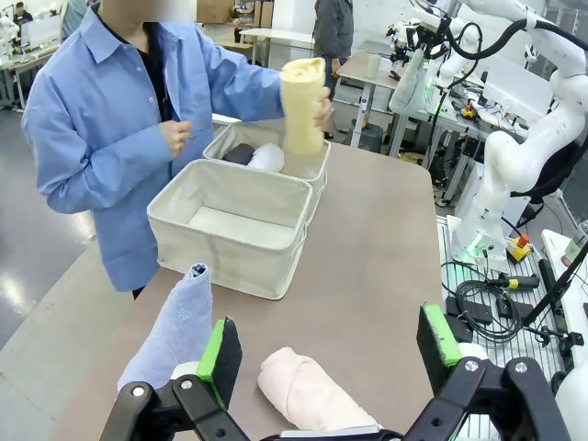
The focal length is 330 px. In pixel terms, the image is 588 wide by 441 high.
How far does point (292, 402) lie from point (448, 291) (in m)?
0.652

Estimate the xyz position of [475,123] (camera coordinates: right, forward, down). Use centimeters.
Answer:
(133.0, 210.0, -74.2)

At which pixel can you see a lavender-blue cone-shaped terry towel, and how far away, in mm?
[174, 329], 411 mm

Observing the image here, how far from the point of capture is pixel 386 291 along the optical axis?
680mm

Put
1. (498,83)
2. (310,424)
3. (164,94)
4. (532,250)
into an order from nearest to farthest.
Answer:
(310,424) < (164,94) < (532,250) < (498,83)

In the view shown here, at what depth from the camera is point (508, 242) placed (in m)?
1.027

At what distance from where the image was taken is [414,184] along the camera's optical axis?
1.033 m

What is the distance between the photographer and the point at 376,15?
10.976ft

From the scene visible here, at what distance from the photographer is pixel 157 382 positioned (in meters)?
0.414

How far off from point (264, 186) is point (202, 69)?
1.036 ft

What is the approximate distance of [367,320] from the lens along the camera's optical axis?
0.619 m

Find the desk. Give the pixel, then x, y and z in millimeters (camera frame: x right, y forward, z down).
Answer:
(386, 249), at (224, 779, 58)

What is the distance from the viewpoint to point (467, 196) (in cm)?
230.8

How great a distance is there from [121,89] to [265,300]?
1.626 ft

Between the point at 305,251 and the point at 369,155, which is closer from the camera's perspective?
the point at 305,251

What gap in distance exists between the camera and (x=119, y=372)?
466 millimetres

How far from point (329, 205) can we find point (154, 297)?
0.503 m

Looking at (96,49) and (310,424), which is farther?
(96,49)

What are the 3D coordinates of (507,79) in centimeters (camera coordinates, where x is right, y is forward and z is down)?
(156.1, 190.1, -106.1)

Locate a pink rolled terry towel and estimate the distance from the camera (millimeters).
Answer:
[308,393], 424 millimeters
